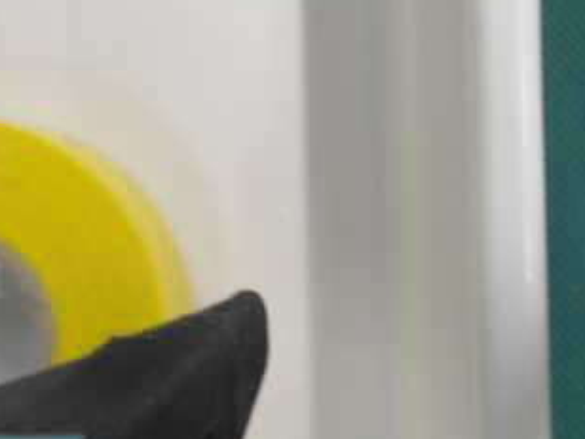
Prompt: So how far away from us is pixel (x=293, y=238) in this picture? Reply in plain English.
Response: In camera coordinates, pixel (x=293, y=238) has a depth of 0.221 metres.

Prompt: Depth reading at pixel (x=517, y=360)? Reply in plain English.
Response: The distance from the camera to pixel (x=517, y=360) comes out to 0.174 metres.

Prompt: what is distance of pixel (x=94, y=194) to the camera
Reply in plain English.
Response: Along the camera's viewing axis, pixel (x=94, y=194) is 0.206 metres out.

